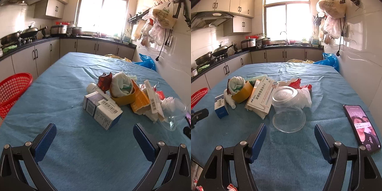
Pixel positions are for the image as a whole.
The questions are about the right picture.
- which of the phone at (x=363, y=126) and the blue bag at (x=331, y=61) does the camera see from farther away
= blue bag
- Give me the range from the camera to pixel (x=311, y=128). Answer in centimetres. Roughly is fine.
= 18
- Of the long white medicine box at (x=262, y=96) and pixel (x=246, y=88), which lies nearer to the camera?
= long white medicine box at (x=262, y=96)
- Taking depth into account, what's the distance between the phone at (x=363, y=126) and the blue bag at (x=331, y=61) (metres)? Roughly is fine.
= 0.81
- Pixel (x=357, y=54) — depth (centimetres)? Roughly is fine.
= 40
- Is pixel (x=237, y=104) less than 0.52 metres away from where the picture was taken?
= Yes
